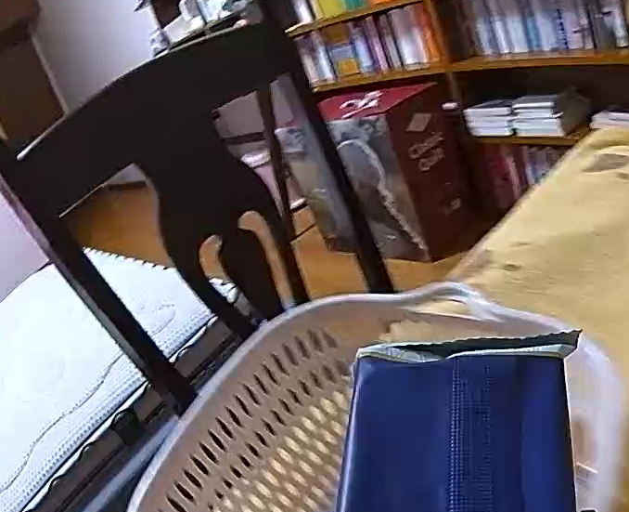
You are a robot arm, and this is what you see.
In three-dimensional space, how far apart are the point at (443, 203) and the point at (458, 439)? Around 1.81m, point to point.
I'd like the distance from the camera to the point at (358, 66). Maybe 2.13m.
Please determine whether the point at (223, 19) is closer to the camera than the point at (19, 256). yes
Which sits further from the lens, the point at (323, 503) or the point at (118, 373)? The more distant is the point at (118, 373).
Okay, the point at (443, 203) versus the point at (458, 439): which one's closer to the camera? The nearer one is the point at (458, 439).
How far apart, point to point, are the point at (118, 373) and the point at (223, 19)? About 1.92m, straight-line.
